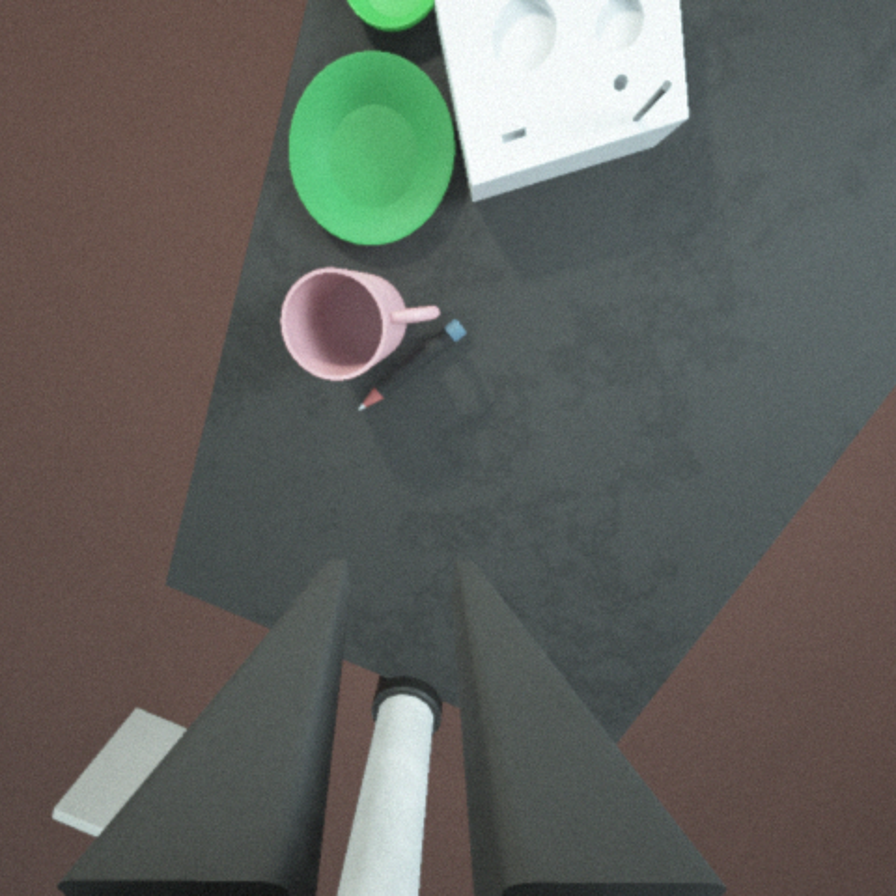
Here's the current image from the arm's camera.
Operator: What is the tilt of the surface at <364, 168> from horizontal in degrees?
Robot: 0°
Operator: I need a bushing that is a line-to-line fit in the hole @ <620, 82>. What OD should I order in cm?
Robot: 1.0cm
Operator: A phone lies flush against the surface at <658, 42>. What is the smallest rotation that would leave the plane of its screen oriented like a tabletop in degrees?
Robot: 0°
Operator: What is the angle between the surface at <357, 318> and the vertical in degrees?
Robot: 90°
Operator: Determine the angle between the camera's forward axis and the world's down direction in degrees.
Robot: 18°
